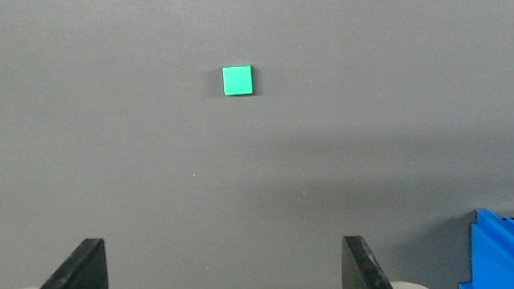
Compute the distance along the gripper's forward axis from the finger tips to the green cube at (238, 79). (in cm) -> 38.2 cm more.
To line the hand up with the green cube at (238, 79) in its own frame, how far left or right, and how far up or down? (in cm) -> Move 0.8 cm left and 6.9 cm up.
